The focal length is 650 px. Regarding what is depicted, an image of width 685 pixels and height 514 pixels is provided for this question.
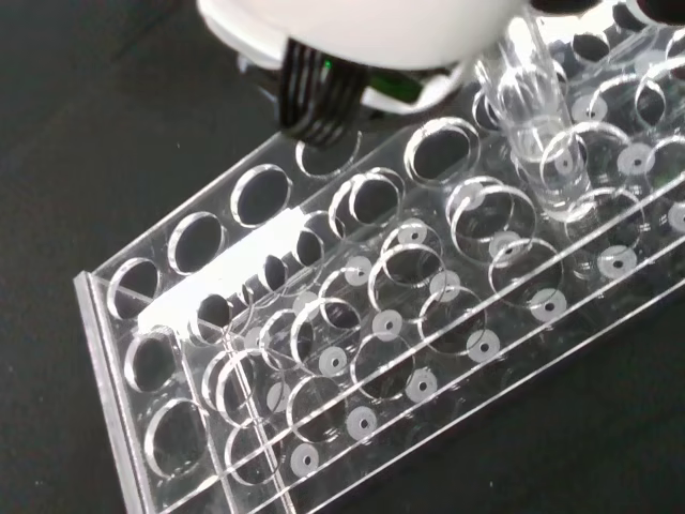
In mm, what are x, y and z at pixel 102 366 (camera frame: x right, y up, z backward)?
(-67, -30, -182)

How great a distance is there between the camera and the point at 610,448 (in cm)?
18.5

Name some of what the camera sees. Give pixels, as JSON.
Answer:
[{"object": "rack", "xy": [353, 353]}, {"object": "tube", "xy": [535, 112]}]

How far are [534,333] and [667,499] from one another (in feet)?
0.186

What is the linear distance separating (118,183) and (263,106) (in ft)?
0.276

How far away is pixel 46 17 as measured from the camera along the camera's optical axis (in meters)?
0.400

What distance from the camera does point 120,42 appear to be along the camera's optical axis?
358 mm

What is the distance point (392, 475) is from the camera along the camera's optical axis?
0.209 meters

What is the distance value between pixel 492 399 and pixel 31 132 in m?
0.295

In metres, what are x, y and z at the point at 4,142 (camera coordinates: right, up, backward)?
(-0.193, 0.065, -0.373)

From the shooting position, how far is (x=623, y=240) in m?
0.203

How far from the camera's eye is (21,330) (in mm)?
312

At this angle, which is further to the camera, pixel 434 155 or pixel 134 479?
pixel 434 155

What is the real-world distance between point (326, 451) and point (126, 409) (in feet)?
0.240

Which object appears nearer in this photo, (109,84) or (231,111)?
(231,111)

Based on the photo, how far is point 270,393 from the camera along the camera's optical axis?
0.231 m

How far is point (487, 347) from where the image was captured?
0.209m

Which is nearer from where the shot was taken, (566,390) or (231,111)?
(566,390)
